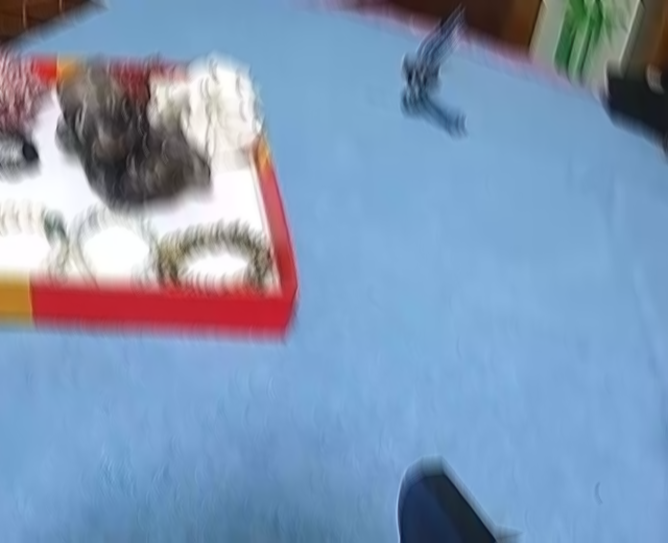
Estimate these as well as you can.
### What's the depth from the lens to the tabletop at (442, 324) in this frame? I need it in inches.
about 14.0 inches

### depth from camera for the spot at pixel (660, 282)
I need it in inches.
about 18.0 inches

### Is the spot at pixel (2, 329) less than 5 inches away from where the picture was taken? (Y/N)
N

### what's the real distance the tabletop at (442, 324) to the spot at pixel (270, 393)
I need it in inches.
about 4.5 inches

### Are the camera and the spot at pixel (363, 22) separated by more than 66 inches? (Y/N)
N

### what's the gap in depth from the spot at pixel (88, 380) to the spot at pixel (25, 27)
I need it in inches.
about 34.0 inches

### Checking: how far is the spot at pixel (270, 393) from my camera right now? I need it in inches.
about 11.3 inches

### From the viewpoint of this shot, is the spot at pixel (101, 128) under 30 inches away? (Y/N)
Y

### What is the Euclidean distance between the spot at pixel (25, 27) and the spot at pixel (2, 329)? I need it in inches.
about 43.5 inches

